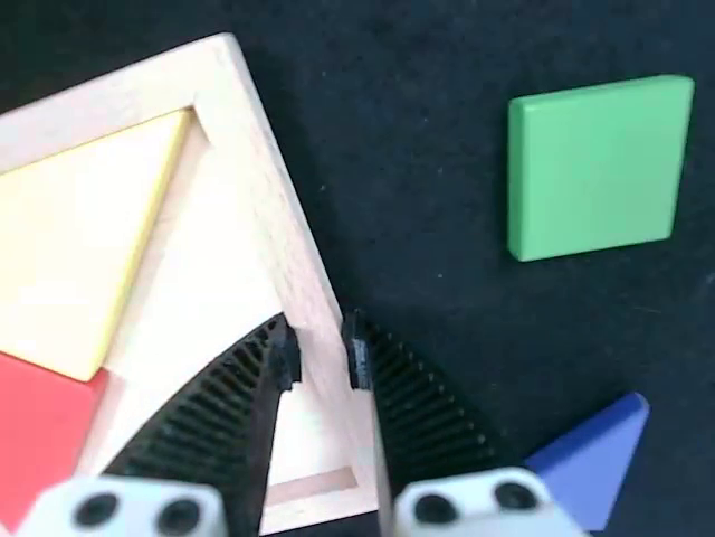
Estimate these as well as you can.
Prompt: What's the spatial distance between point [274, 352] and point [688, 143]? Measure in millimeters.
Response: Straight line: 111 mm.

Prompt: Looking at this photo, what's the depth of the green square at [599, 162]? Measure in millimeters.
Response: Close to 113 mm.

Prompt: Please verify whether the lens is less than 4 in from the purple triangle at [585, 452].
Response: no

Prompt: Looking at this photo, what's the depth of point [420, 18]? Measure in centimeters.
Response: It's 10.8 cm away.

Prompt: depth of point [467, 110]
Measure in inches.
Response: That's 4.6 in.

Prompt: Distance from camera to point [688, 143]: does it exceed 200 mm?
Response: no

